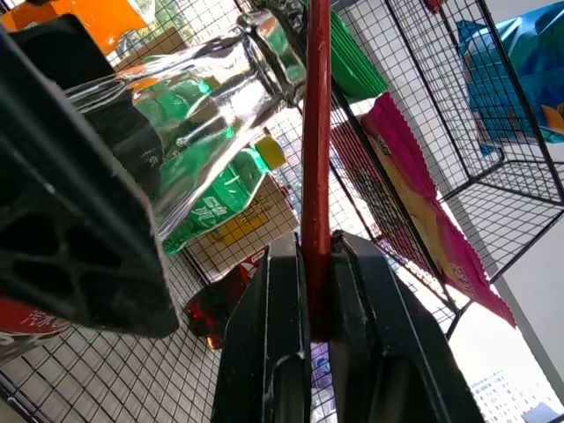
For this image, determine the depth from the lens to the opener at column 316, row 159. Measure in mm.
Somewhere near 84 millimetres.
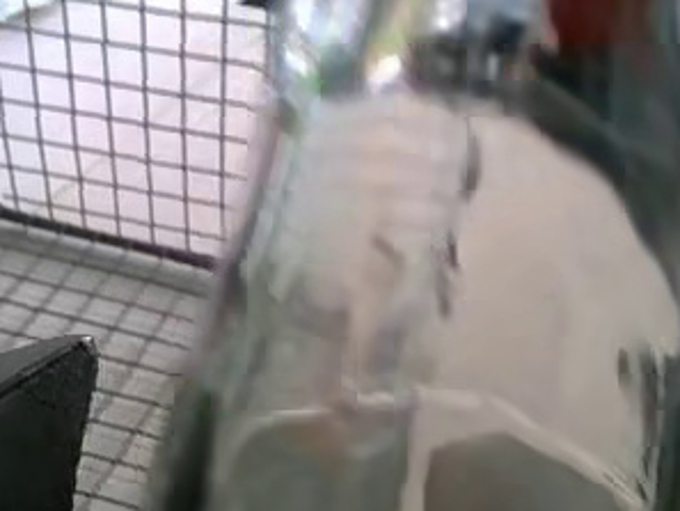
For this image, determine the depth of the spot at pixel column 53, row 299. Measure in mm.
Somewhere near 288 millimetres.
